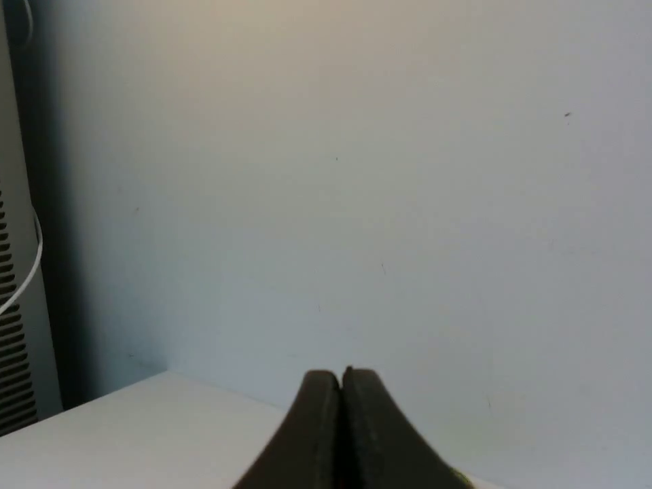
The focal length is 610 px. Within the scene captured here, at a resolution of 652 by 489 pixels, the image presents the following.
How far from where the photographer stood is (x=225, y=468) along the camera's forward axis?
25.45 inches

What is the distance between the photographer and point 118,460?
65.8 centimetres

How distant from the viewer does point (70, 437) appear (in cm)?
70.4

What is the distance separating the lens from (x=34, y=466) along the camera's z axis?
2.124 feet

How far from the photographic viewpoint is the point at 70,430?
721 millimetres

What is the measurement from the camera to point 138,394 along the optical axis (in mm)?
812

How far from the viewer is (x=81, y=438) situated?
0.70 meters
